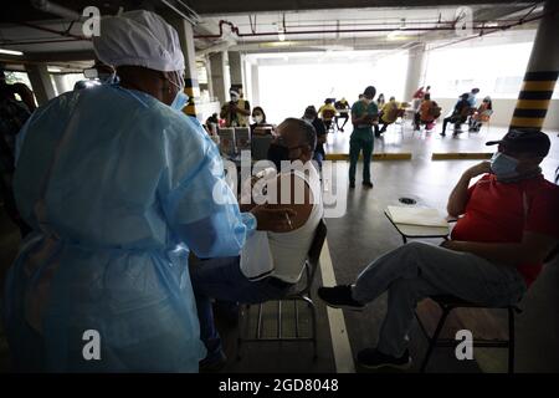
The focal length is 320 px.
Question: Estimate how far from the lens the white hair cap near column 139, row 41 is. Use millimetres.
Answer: 956 mm or so.

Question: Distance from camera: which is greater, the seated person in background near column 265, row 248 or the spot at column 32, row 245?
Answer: The seated person in background near column 265, row 248, by depth.

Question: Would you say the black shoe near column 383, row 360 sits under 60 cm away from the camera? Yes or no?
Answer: No.

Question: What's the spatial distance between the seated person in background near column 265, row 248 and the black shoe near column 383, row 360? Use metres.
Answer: 0.822 m or so.

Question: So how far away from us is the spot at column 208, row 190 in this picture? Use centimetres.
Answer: 94.8 cm from the camera.

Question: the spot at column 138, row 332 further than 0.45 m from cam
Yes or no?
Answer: Yes.

